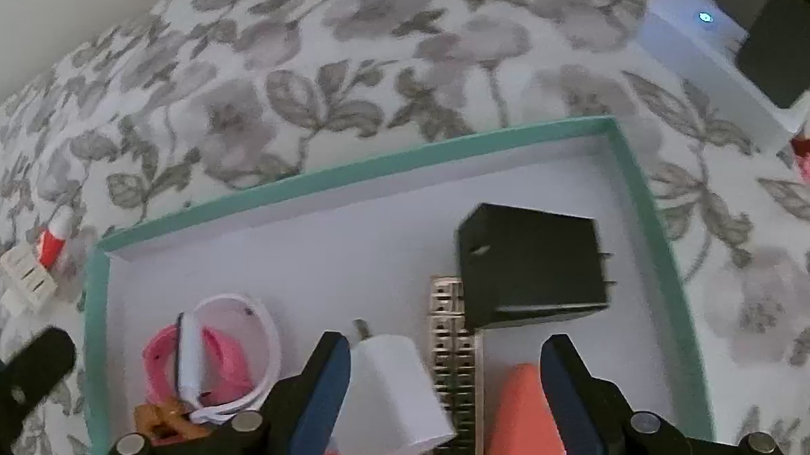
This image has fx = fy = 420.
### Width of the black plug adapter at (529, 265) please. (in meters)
0.055

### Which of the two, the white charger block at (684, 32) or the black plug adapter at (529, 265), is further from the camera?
white charger block

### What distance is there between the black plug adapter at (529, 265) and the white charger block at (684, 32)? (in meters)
0.170

